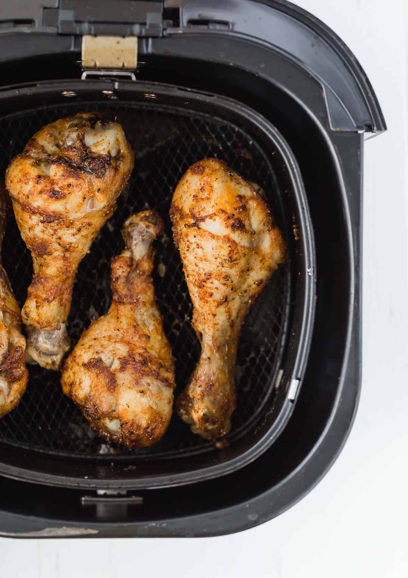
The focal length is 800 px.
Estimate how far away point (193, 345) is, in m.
0.410
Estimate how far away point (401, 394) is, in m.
0.435
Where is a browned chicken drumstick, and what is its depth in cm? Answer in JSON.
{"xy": [219, 281], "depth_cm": 37.6}
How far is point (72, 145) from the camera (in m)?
0.369
